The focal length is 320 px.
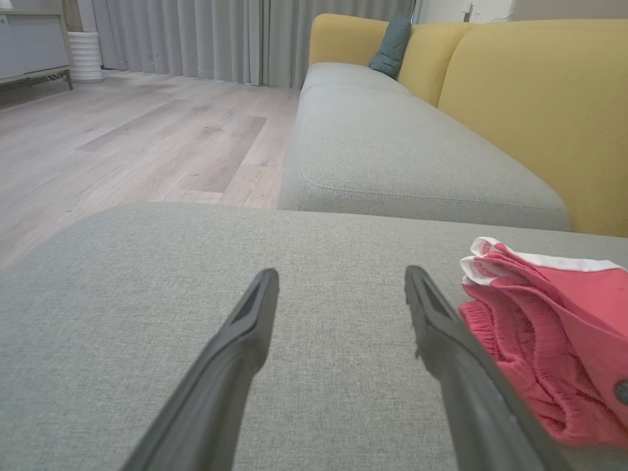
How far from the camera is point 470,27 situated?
1343 millimetres

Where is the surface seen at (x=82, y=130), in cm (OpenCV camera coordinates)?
(-118.1, -53.6, 171.0)

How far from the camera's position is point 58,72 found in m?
2.35

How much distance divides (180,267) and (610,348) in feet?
0.96

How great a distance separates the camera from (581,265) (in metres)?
0.23

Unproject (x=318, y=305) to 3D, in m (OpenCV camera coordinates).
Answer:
(0.004, 0.053, 0.240)

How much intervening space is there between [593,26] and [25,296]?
1.08 meters

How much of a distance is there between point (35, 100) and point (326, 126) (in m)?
2.34

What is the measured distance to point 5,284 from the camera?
0.864 feet

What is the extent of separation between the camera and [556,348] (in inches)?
6.19

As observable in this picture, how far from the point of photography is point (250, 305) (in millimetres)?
88

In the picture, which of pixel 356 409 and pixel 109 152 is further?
pixel 109 152

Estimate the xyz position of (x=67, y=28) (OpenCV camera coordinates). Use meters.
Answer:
(-1.899, -1.596, 2.559)

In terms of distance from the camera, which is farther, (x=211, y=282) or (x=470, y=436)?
(x=211, y=282)

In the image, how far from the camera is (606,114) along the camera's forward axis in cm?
56.6

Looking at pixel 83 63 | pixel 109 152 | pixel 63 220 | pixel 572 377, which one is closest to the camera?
pixel 572 377

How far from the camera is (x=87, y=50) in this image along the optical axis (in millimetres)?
2645

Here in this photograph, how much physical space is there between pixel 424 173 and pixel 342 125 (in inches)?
11.14

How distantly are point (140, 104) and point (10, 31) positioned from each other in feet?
2.46

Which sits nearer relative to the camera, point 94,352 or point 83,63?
point 94,352

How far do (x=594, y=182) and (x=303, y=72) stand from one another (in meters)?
3.32

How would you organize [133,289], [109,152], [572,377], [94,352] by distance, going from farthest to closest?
[109,152] > [133,289] > [94,352] > [572,377]

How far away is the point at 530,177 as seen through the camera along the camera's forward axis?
2.081 feet
